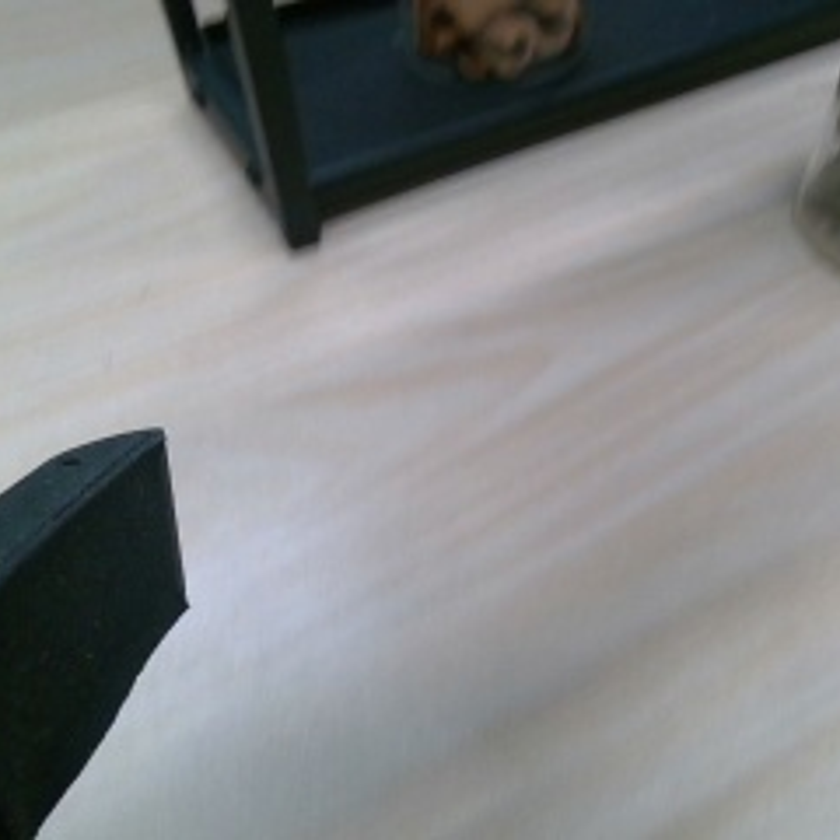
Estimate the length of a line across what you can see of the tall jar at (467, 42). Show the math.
Physical size ≈ 5.8 cm
Edges: (407, 42), (579, 42)
Apparent size = 579 - 407 = 172 px
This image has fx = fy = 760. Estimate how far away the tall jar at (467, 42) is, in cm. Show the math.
Depth = focal length · physical size / apparent size = 760 · 5.8 / 172 = 25.6 cm
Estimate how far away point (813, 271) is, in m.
0.215
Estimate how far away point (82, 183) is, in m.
0.252
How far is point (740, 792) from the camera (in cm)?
13.4
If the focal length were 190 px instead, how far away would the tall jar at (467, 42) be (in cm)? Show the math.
Depth = focal length · physical size / apparent size = 190 · 5.8 / 172 = 6.4 cm
